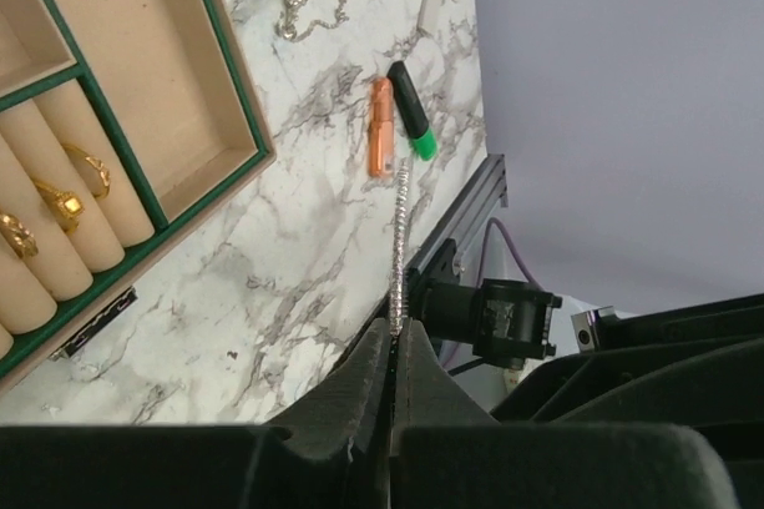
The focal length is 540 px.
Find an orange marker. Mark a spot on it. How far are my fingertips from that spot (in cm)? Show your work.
Where the fingertips would meet: at (397, 330), depth ≈ 14.9 cm
Orange marker: at (380, 134), depth ≈ 46.3 cm
Forward = object depth − fingertip depth = 46.3 − 14.9 = 31.4 cm
Right of the fingertips ≈ -3.0 cm
Down from the fingertips ≈ -12.9 cm
Distance = √(forward² + right² + down²) = √(31.4² + (-3.0)² + (-12.9)²) = 34.1 cm
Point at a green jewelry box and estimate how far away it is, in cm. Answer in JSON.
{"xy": [112, 24], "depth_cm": 20.1}
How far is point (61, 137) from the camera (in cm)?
17.7
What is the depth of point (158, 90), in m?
0.22
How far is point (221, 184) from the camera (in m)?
0.24
